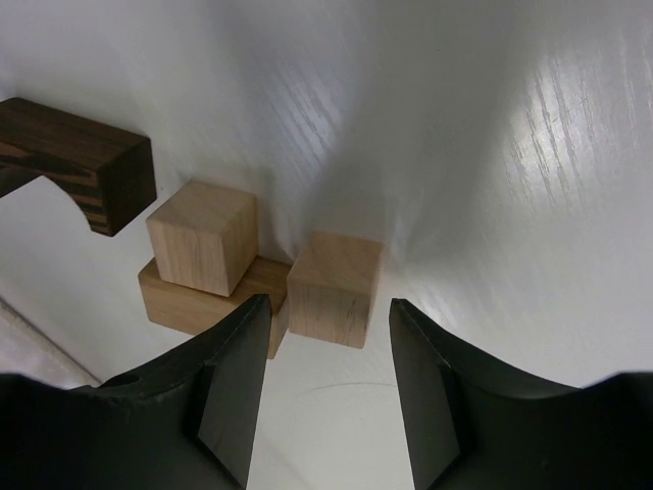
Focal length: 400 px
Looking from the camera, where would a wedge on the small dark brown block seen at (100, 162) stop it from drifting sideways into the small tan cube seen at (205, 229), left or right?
Right
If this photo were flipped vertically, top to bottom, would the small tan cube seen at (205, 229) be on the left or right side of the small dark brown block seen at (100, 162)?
Right
